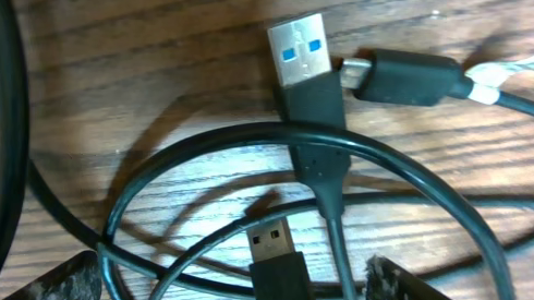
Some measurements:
<question>Does reaching the black USB plug near (x=284, y=297) mean moving the hand left or right? Tell me briefly.</question>
<answer>Right, that's it.</answer>
